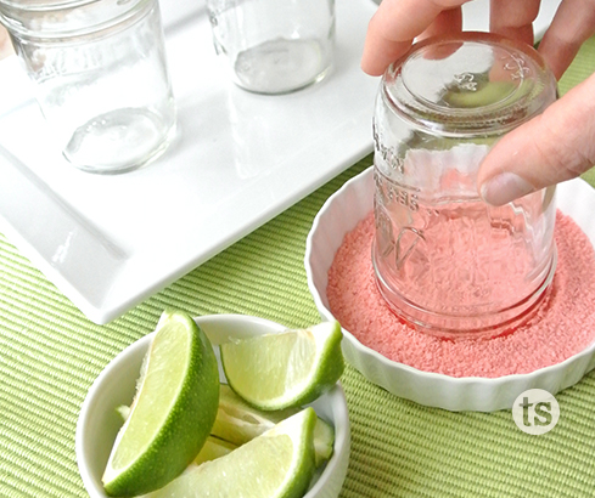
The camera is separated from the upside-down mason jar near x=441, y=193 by 53 cm.
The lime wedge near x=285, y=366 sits 46 cm from the camera.
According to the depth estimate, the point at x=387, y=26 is 51 cm from the camera.
